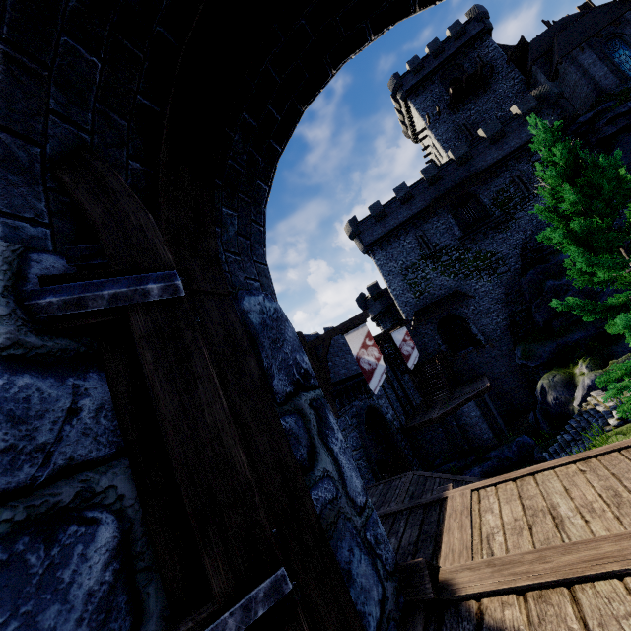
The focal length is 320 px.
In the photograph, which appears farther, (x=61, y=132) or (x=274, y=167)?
(x=274, y=167)

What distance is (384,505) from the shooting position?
10.5 m

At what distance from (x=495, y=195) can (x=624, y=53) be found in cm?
1352

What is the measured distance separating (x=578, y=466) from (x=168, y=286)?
467 centimetres

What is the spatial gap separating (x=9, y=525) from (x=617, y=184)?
10.00 meters

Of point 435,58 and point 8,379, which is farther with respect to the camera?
point 435,58

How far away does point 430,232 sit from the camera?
31.1m

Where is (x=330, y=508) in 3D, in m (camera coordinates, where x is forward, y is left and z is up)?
(1.82, -0.09, -1.11)

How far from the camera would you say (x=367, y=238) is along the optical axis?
3347 centimetres

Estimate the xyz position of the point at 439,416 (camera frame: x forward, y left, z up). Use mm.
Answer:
(20109, -7887, -6441)

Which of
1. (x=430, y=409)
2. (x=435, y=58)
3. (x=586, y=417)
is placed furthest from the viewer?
(x=435, y=58)

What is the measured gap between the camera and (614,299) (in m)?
7.25

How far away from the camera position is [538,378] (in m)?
25.5

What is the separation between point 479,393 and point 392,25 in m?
23.3

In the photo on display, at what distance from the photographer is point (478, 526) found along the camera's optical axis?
3.38m

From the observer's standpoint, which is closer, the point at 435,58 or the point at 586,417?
the point at 586,417

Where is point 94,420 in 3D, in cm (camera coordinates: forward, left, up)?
(104, 73, -34)

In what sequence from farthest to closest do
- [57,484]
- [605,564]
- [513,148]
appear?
[513,148], [605,564], [57,484]

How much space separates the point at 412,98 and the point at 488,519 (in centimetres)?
4581

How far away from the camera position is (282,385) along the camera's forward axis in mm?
2031

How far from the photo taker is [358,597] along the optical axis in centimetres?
165

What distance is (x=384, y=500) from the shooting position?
10883 mm

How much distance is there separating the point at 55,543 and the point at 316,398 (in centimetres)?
164
